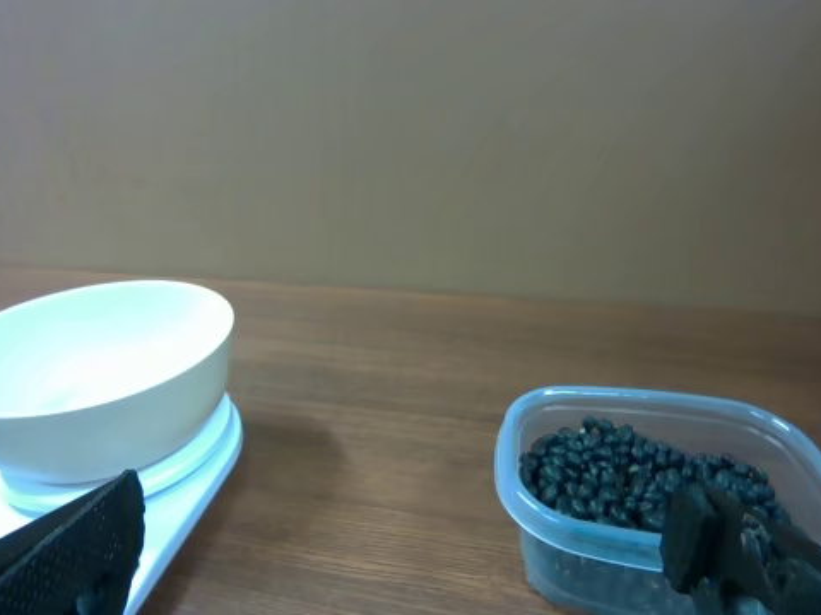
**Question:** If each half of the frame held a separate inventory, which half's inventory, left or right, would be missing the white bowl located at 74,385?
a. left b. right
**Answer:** b. right

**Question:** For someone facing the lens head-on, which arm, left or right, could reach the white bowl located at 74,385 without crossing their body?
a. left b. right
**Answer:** b. right

